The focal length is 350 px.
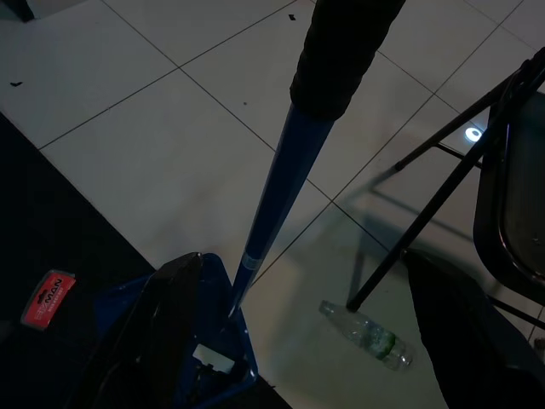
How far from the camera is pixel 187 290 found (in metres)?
0.095

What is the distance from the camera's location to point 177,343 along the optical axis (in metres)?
0.085

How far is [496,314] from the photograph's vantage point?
0.238 feet

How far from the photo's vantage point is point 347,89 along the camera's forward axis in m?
0.065

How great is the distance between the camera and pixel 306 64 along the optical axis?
0.063 meters

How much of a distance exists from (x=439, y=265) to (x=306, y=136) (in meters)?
0.049

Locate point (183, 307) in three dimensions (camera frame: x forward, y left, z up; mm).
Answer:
(91, 24, -28)

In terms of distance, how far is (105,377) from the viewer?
0.061 m

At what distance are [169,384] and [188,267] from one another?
0.029 metres

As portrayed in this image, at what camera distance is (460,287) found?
8.0 centimetres

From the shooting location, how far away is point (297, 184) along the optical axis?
94 mm

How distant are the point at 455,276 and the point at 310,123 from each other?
5.1cm

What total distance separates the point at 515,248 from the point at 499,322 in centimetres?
24.1

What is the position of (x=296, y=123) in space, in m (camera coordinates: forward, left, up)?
(0.075, -0.005, 0.017)

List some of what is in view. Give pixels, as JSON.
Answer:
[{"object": "plastic bottle", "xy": [366, 336]}]
